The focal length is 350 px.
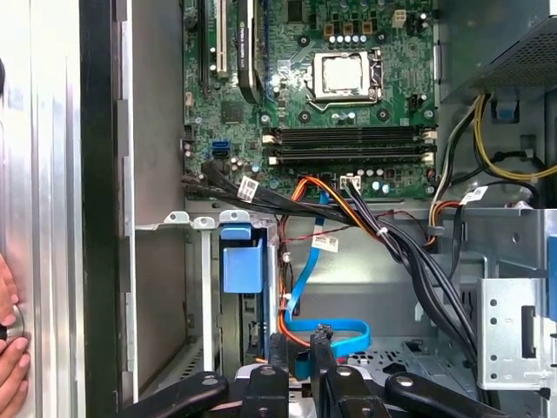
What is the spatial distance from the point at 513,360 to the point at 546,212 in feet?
0.266

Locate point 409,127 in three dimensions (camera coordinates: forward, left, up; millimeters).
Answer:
(322, -124, 81)

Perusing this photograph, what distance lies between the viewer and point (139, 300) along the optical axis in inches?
9.74

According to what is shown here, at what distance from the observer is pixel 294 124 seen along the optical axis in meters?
0.335

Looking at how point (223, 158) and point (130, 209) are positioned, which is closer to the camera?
point (130, 209)

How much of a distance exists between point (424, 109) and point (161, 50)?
0.245 meters

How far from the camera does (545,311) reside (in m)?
0.183

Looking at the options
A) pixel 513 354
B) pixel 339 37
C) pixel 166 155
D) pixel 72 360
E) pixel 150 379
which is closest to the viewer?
pixel 513 354

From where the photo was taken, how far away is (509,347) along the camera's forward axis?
0.184 metres

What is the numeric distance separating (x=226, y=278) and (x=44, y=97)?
325mm

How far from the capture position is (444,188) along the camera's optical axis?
0.317 m

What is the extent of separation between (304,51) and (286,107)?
0.187 feet

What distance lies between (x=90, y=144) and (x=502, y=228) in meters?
0.253

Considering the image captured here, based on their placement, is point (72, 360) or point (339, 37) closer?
point (339, 37)

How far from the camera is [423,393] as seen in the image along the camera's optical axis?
0.099m

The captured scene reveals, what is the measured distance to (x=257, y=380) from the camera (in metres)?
0.103

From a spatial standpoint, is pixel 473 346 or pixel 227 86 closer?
pixel 473 346

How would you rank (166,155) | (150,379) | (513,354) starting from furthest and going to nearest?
1. (166,155)
2. (150,379)
3. (513,354)

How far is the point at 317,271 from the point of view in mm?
353

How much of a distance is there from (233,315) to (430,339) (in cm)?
23.4

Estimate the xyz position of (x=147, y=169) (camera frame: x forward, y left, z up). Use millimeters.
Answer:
(265, 100, 34)

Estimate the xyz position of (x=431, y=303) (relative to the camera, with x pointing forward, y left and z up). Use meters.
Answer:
(0.227, -0.102, -0.059)

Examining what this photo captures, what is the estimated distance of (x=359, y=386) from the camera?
99 millimetres
